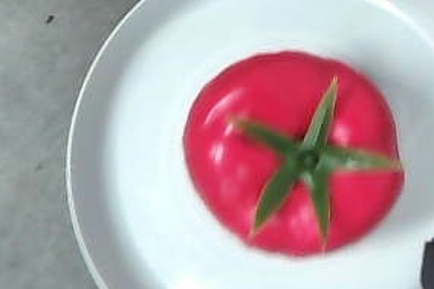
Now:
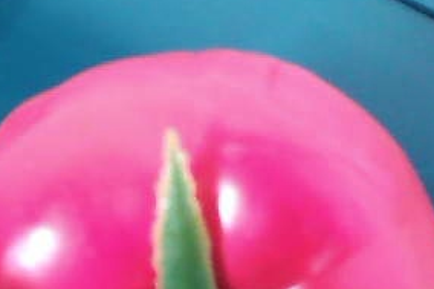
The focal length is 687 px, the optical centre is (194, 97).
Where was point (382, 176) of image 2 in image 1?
moved
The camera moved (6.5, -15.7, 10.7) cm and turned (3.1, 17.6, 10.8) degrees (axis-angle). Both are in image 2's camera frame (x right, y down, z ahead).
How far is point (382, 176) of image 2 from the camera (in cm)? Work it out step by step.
In image 1: it moved, so can't triangulate
Depth ≈ 8.4 cm
